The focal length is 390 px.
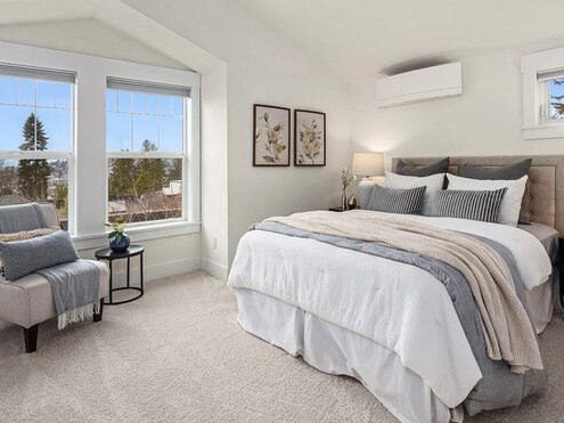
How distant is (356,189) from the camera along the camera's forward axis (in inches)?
195

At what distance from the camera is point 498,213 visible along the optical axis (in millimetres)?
2915

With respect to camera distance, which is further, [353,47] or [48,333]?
[353,47]

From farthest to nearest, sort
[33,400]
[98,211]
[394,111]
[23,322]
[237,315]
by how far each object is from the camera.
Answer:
[394,111], [98,211], [237,315], [23,322], [33,400]

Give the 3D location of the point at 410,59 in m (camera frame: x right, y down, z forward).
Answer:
(1.38, -1.62, 4.09)

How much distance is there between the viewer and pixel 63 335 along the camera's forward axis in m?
2.76

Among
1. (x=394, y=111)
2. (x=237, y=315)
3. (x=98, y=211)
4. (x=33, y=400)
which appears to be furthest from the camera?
(x=394, y=111)

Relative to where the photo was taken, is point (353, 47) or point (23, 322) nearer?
point (23, 322)

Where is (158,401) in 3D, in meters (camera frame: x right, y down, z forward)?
(-0.62, 0.96, 1.99)

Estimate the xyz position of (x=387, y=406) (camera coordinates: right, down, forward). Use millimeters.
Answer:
(518, 950, 1881)

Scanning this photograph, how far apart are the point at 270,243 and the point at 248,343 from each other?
691 millimetres

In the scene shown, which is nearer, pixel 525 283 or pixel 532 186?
pixel 525 283

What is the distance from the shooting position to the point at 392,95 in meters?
4.28

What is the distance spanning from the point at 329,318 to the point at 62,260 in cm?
202

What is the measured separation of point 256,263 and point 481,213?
1756 mm

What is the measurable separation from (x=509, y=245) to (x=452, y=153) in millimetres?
1842

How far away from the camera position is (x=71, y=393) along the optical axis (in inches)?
81.6

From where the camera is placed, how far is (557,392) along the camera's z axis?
1.97m

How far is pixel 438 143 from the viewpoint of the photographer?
4.08 metres

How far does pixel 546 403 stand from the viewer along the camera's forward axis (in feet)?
6.20

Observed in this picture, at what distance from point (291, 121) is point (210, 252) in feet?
5.65

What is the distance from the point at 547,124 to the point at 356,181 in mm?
2155

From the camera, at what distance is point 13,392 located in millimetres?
2084
